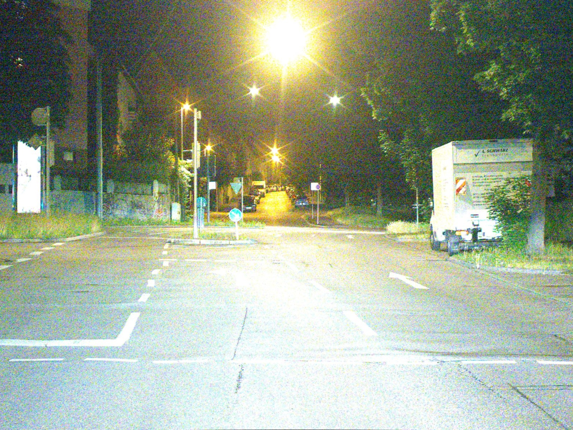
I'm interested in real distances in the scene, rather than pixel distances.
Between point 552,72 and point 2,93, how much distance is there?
91.1ft

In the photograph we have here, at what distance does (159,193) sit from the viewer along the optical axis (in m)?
72.6

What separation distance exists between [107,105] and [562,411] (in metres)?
61.5

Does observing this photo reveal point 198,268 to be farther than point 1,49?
No

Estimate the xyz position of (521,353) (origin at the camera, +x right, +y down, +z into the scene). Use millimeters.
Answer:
(2362, 1389, 12347)

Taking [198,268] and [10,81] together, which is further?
[10,81]

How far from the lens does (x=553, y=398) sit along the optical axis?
9.53 meters

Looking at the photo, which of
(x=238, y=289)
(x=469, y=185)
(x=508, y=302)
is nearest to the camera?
(x=508, y=302)

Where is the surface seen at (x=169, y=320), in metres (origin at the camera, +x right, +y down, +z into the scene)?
(-1.47, 1.32, 15.38)

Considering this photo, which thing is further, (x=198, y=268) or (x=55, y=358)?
(x=198, y=268)

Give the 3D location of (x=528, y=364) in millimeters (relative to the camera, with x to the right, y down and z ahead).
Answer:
(2253, 1385, 11442)

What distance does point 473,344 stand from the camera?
13173 millimetres

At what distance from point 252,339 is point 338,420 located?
4990 mm

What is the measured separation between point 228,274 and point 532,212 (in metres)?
8.65

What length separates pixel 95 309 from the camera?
1662cm

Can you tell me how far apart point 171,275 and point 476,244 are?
10.8 meters

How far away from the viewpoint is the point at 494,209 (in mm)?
31482

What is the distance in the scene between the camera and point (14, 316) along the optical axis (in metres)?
15.6

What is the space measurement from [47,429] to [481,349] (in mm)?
5966

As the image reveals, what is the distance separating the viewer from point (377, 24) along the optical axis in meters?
44.7

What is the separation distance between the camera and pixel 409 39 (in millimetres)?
43353

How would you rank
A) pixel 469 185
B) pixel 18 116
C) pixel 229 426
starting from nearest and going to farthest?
pixel 229 426 < pixel 469 185 < pixel 18 116

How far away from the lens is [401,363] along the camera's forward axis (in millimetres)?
11634
